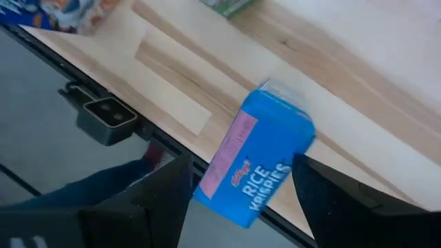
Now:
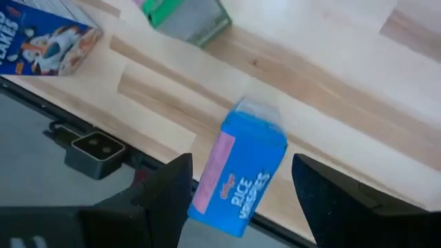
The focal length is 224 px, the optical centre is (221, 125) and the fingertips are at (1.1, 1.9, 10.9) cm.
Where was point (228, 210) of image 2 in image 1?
[238, 199]
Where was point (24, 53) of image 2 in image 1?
[43, 4]
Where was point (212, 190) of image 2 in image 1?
[223, 175]
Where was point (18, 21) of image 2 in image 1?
out of view
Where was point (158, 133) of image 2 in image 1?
[172, 106]
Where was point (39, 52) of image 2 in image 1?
[58, 6]
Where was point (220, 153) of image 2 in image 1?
[237, 135]
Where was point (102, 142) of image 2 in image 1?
[114, 109]
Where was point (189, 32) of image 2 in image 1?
out of view
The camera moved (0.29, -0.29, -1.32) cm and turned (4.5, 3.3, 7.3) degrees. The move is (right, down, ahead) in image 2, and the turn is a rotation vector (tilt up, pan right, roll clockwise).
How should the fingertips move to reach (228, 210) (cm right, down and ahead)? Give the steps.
In image 1: (238, 199)
Lens distortion: small
With the camera's turn undone = (238, 199) rotated by (-4.5, -3.3, -7.3) degrees = (236, 217)
Parallax in x = 236 - 228 = 8 px, too small to triangulate
Depth by eye ≈ 13.7 cm
Right of the camera = (x - centre x) · depth / focal length = (228 - 221) · 13.7 / 224 = 0.4 cm
Down from the camera = (y - centre y) · depth / focal length = (210 - 125) · 13.7 / 224 = 5.2 cm
From the fingertips = (right, down, depth) - fingertips = (0.4, 5.2, 13.7) - (1.1, 1.9, 10.9) = (-0.7, 3.3, 2.8) cm
Between the fingers? no
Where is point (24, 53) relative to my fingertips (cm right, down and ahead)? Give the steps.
In image 1: (43, 4)
Lens distortion: small
With the camera's turn undone = (43, 4) rotated by (-4.5, -3.3, -7.3) degrees = (14, 45)
Parallax in x = 14 - 24 = -10 px
Pixels from centre = 14 - 221 = -207 px
Depth = (focal length · move right - pixels from centre · move ahead) / parallax = (224 · 0.29 - (-207) · (-1.32)) / (-10) = (64.96 - 273.24) / (-10) = -208.28 / (-10) = 20.8 cm
Right of the camera ≈ -18.6 cm
Down from the camera ≈ -6.8 cm
From the fingertips = (right, down, depth) - fingertips = (-18.6, -6.8, 20.8) - (1.1, 1.9, 10.9) = (-19.7, -8.7, 9.9) cm
Between the fingers? no
